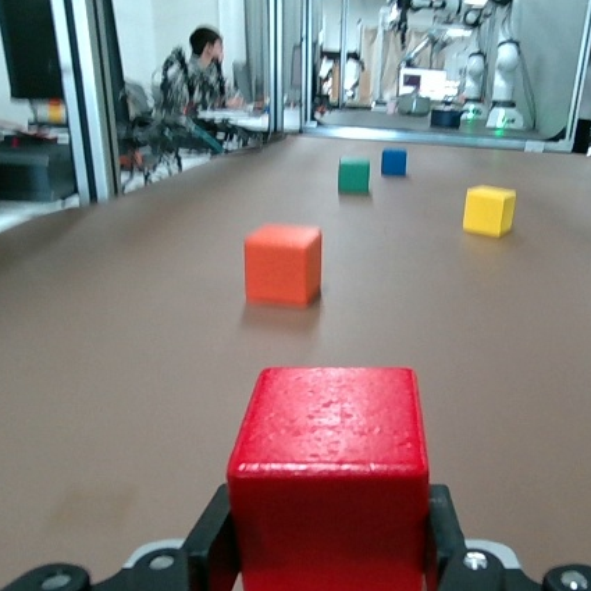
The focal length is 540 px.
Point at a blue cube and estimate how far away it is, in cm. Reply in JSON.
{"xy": [394, 163], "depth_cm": 107.9}
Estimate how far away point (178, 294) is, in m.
0.42
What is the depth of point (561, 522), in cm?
21.6
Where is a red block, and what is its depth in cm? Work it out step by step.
Position in the image: (328, 469)
Edge pixels: (228, 486), (427, 486)
Apparent span = 427 − 228 = 199 px
True span ≈ 4.6 cm
Distance from the camera = focal length × true span ÷ apparent span = 540 × 4.6 ÷ 199 = 12.5 cm
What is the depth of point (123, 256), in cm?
49.7
